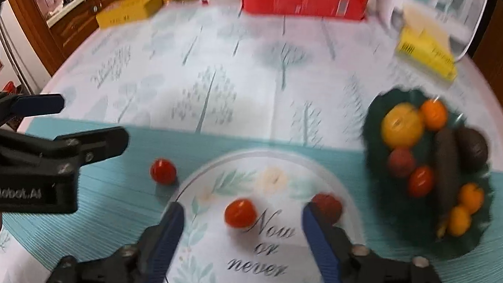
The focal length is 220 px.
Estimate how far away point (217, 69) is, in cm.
32.3
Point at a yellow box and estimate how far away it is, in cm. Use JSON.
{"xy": [129, 10], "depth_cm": 44.8}
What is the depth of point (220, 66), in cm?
32.7
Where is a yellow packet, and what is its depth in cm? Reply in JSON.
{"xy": [425, 54], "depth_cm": 27.8}
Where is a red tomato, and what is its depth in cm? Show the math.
Position in the image: (241, 212)
Edges: (224, 213), (257, 213)
Span in pixels = 257 - 224 = 33 px
Actual span ~ 2.9 cm
Depth = focal length * actual span / span in pixels = 220 * 2.9 / 33 = 19.3 cm
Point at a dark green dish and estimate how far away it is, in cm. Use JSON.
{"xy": [374, 118], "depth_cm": 22.9}
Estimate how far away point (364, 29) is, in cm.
38.9
